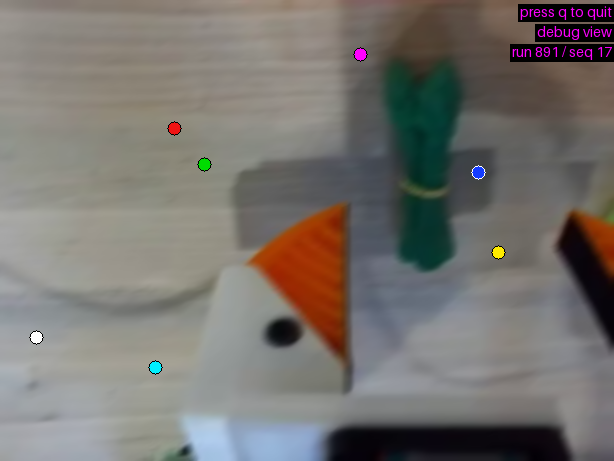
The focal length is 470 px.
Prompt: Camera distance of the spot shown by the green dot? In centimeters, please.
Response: 22.4 cm

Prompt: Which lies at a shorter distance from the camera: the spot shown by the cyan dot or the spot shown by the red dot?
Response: the spot shown by the red dot

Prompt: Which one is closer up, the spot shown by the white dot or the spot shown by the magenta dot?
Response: the spot shown by the magenta dot

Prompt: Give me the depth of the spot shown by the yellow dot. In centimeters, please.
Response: 24.9 cm

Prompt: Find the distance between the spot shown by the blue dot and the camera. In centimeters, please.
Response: 23.3 cm

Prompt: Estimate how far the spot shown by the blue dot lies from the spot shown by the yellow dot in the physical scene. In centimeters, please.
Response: 4.8 cm

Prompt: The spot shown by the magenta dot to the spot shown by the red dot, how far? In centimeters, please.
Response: 9.0 cm

